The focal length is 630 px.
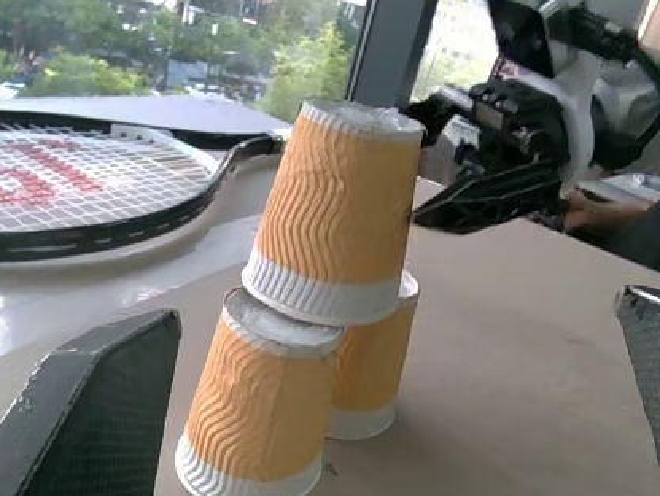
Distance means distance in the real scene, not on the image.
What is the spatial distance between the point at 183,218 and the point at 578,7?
1.008 ft

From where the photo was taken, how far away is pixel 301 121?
252 millimetres

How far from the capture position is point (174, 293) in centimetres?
41.8

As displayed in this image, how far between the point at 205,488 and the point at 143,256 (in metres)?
0.229

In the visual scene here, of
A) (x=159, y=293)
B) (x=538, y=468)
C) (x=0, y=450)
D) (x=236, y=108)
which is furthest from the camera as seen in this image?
(x=236, y=108)

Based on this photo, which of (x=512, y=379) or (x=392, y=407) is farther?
(x=512, y=379)

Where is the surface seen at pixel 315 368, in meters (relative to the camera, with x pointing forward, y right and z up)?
(0.254, -0.006, -0.049)

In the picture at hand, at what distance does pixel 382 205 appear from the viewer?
25.3cm

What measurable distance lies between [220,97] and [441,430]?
26.21 inches

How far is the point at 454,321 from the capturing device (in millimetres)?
475

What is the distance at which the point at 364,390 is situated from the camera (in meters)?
0.316

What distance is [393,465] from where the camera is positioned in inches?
12.36

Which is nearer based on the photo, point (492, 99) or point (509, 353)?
point (492, 99)

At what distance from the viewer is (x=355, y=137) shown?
0.792ft

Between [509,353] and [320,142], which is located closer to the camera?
[320,142]

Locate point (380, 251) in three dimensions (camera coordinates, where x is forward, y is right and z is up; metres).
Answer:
(0.260, 0.021, -0.002)

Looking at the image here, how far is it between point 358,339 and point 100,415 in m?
0.238

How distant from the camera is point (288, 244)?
25.4cm

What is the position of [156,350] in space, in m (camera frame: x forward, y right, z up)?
(0.088, -0.024, -0.014)

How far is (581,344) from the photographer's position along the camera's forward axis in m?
0.490

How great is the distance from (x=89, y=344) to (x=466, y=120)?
32.4 centimetres

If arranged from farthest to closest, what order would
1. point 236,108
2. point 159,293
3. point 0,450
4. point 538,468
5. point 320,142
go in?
point 236,108 > point 159,293 > point 538,468 > point 320,142 > point 0,450

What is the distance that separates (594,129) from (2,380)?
13.37 inches
